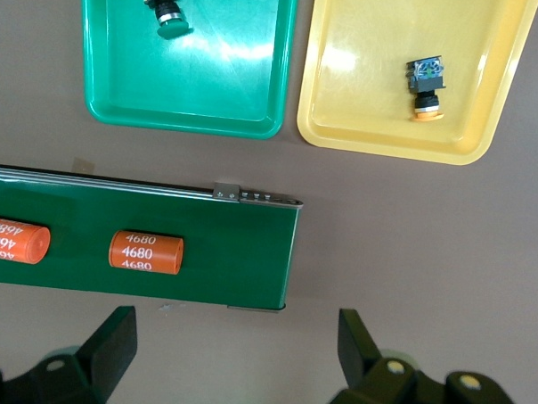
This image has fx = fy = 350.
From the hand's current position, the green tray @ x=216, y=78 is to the left.
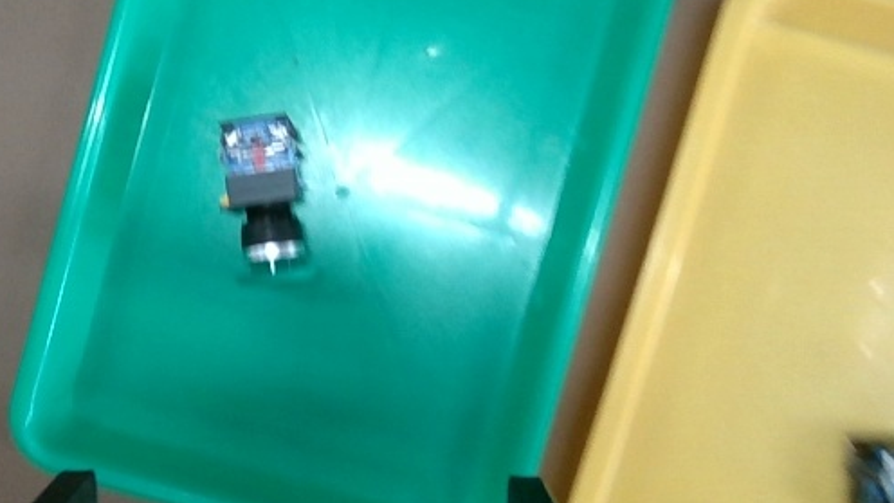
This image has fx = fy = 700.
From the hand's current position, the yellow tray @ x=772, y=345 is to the right.
